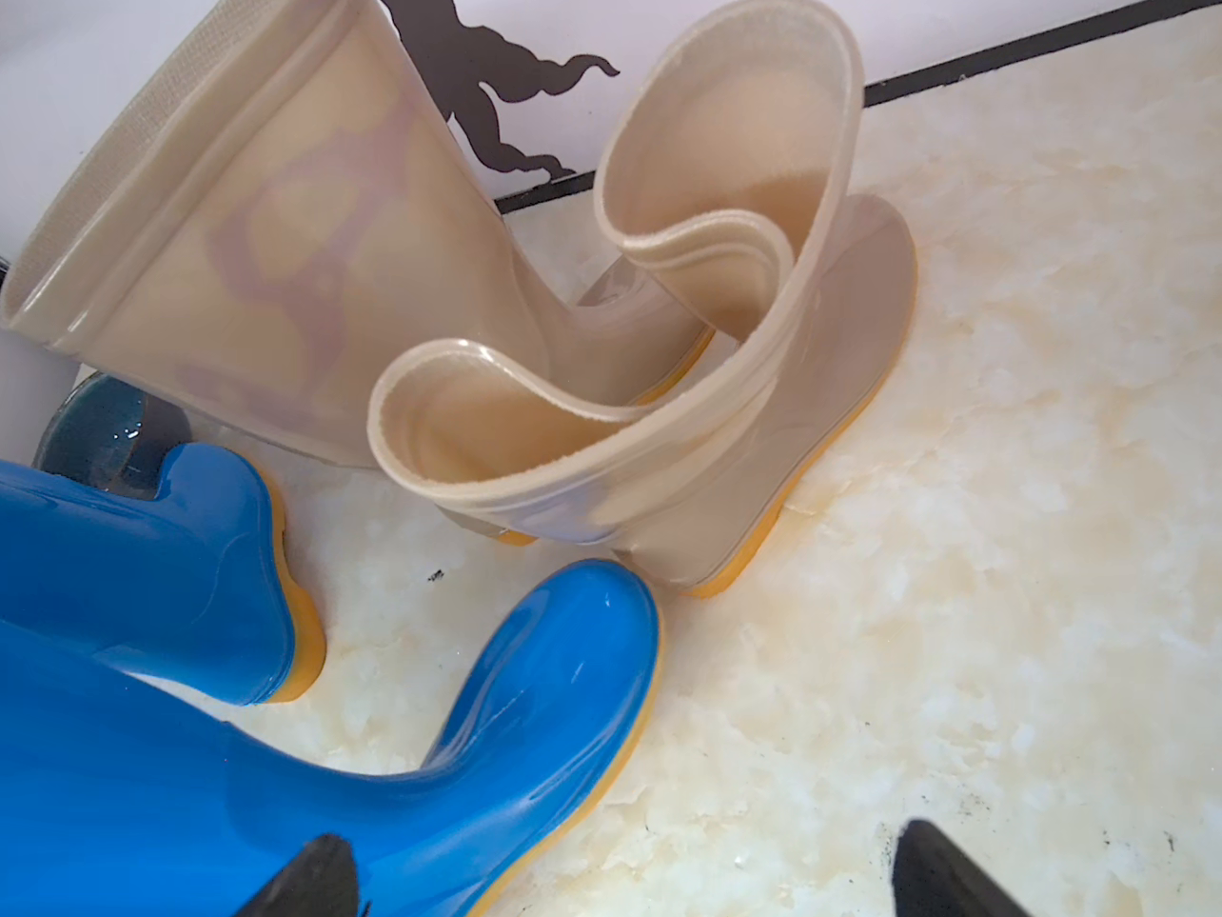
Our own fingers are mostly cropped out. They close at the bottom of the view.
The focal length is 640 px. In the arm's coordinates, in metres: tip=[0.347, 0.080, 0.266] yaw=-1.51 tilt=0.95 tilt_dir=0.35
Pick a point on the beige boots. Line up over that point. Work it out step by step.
Beige boots: at (286, 249)
Spot straight below the gripper: (819, 834)
Offset right in the picture: about -0.149 m
Offset up in the picture: about 0.188 m
Picture right, in the arm's axes = (cos(yaw), sin(yaw)) = (cos(-1.51), sin(-1.51)) = (0.061, -0.998)
Picture up, in the arm's axes = (-sin(yaw), cos(yaw)) = (0.998, 0.061)
Move = offset right * picture right + offset up * picture up = -0.149 * (0.061, -0.998) + 0.188 * (0.998, 0.061) = (0.179, 0.160) m
Target = tip + move = (0.347, 0.080) + (0.179, 0.160) = (0.526, 0.240) m
Length of the move = sqrt(0.179^2 + 0.160^2) = 0.240 m
Lined up to begin with (within 0.02 m)? 0.240 >= 0.02, so no
